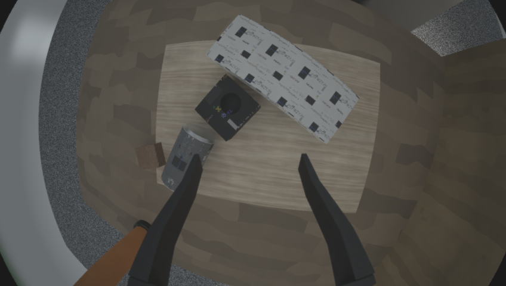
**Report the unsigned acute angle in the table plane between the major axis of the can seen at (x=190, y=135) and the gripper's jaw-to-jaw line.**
around 58°

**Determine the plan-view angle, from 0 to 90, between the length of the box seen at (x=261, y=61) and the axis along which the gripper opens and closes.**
around 37°

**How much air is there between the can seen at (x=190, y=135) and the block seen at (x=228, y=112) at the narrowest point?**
around 14 mm

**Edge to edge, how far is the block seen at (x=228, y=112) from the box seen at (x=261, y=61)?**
around 7 mm

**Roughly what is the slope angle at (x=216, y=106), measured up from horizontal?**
around 0°

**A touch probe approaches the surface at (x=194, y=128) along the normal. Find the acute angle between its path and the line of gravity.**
around 90°

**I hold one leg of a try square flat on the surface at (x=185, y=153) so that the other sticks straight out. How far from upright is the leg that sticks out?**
around 8°

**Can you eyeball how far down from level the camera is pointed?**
around 79°

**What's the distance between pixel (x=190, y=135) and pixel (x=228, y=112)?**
around 78 mm

